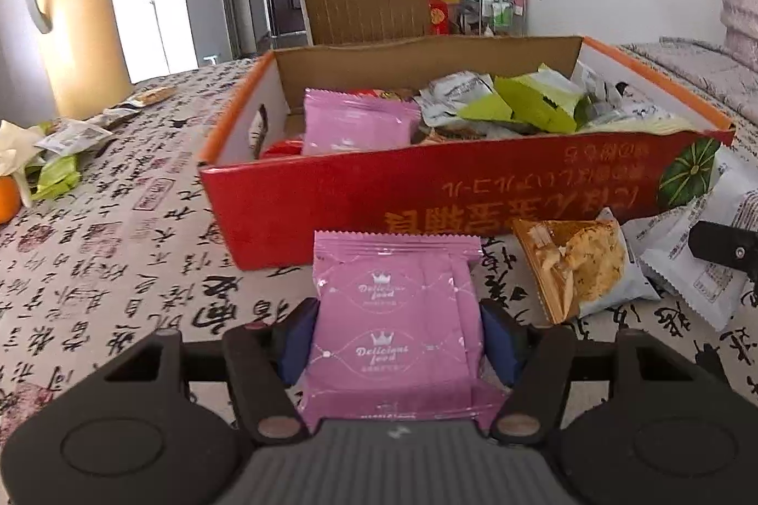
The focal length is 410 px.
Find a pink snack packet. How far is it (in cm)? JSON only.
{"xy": [340, 121], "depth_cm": 24.1}
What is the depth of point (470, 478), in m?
0.047
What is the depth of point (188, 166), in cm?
33.1
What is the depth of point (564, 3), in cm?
148.5
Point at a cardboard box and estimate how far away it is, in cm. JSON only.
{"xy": [452, 188], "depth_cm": 20.0}
